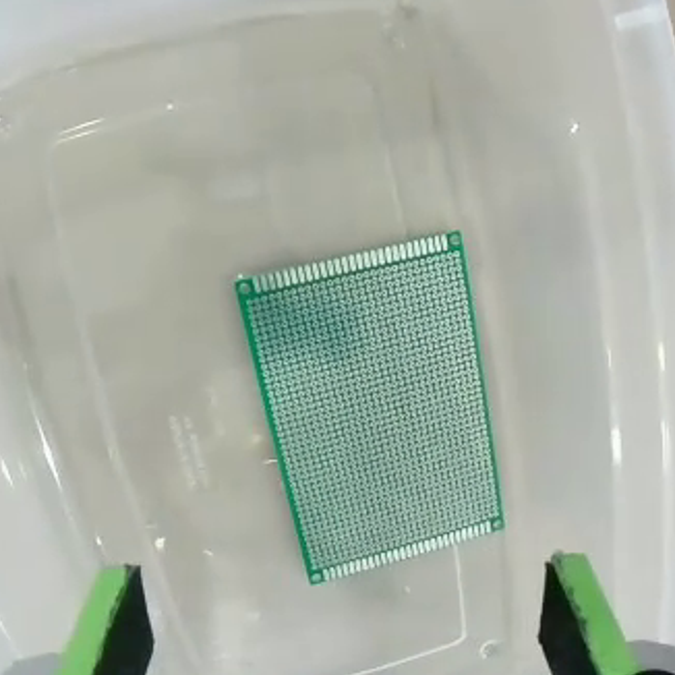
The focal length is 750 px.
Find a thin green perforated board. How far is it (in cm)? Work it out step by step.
Position in the image: (359, 338)
Edge pixels: (272, 431), (483, 385)
Size in pixels = √((483 - 272)² + (431 - 385)²) = 216 px
Physical size ≈ 7.7 cm
Depth = focal length · physical size / size in pixels = 750 · 7.7 / 216 = 26.7 cm
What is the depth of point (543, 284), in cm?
25.2
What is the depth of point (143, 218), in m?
0.235
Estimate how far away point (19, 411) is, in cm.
24.2
